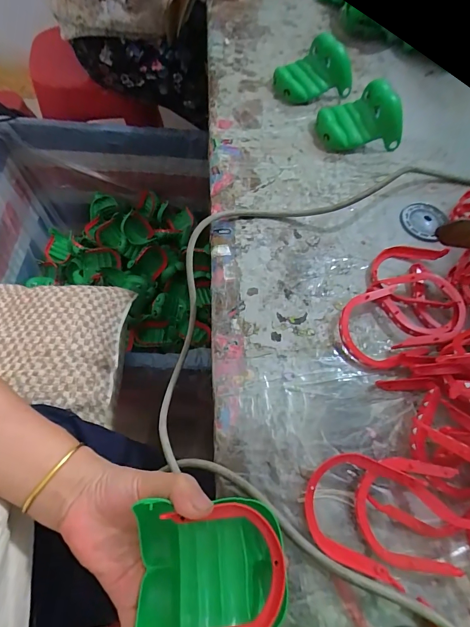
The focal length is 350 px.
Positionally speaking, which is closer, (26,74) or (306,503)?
(306,503)

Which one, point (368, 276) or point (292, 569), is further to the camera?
point (368, 276)

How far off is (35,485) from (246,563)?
0.165m

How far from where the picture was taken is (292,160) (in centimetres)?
43.1

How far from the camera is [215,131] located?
1.454ft

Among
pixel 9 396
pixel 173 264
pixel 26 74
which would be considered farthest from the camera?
pixel 26 74

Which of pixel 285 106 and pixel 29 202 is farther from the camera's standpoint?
pixel 29 202

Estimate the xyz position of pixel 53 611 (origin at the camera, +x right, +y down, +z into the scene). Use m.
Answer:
(-0.185, 0.303, 0.355)

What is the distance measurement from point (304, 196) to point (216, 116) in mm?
162

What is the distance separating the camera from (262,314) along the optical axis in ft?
1.146

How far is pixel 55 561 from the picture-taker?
37.5 cm

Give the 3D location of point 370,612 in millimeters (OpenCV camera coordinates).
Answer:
(96, 212, 248)

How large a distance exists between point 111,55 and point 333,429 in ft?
2.554

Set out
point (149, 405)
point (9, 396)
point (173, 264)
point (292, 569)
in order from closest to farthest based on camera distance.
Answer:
1. point (292, 569)
2. point (9, 396)
3. point (149, 405)
4. point (173, 264)

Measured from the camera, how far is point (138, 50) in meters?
0.654

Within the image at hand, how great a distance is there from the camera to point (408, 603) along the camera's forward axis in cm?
23.3

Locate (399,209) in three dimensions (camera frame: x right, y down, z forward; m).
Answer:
(0.193, -0.122, 0.413)

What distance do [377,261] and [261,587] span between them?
0.311 meters

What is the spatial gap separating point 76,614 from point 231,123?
0.583 m

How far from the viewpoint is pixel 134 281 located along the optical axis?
828mm

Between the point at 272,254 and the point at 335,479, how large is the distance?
0.223 m

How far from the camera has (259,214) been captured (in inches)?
15.65

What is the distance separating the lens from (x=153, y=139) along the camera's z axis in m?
0.798
